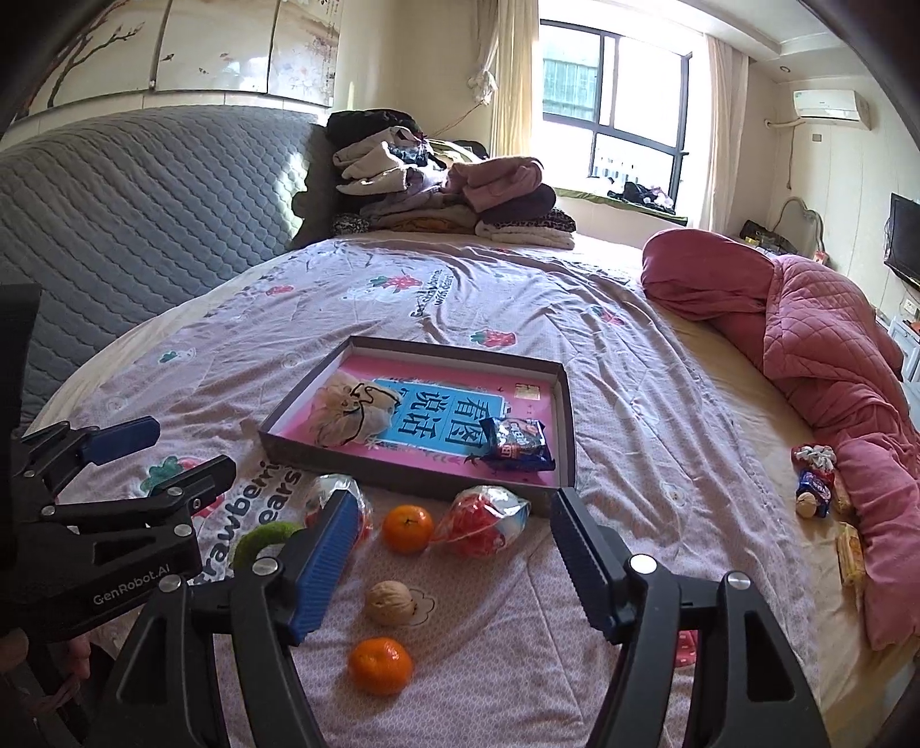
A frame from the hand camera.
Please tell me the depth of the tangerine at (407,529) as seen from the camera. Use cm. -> 24.2 centimetres
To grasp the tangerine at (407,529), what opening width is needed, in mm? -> 38 millimetres
